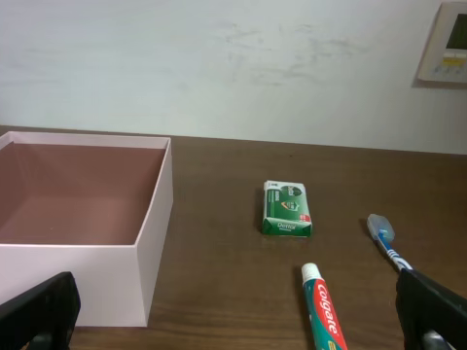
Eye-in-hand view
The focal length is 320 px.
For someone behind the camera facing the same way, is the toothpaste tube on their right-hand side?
Yes

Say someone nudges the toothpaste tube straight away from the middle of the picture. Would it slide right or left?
Right

